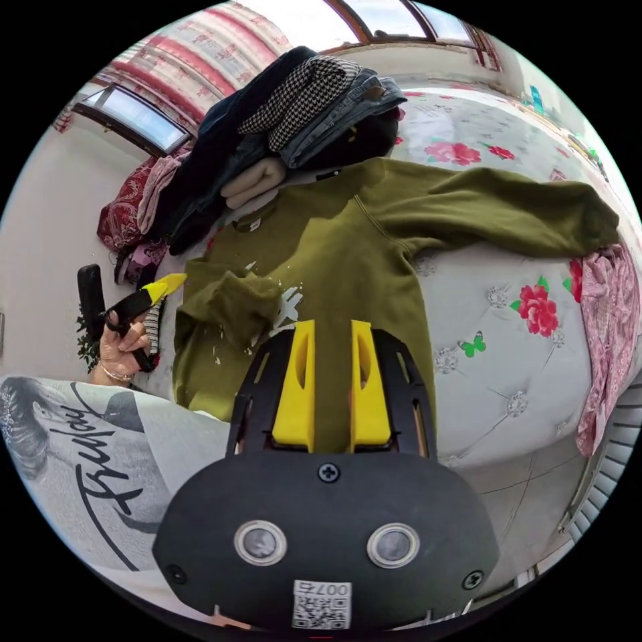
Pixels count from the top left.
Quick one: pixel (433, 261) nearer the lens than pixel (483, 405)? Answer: no
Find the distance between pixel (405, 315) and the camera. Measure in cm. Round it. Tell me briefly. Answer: 20 centimeters from the camera.
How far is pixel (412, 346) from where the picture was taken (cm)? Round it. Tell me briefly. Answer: Estimated at 19 centimeters.
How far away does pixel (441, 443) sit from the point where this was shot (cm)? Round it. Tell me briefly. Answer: Estimated at 16 centimeters.
